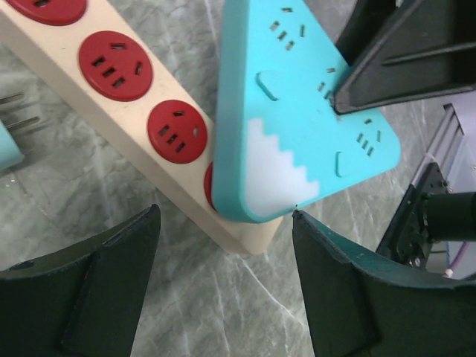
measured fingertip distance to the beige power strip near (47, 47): 4.4 inches
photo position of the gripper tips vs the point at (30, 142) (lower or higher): lower
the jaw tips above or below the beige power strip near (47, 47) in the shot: below
